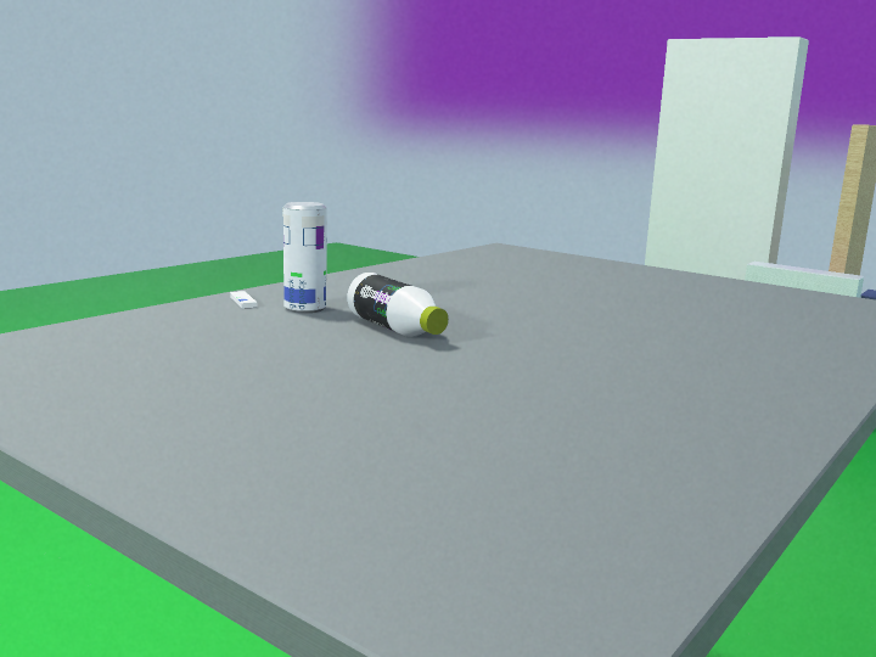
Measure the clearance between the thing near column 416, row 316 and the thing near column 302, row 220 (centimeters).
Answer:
4.9 cm
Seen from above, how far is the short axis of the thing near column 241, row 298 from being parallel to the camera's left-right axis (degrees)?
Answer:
26°
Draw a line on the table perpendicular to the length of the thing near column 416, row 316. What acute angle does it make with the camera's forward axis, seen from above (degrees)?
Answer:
54°
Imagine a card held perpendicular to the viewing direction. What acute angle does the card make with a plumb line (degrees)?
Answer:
15°
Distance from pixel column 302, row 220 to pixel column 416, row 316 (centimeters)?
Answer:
20.4 cm
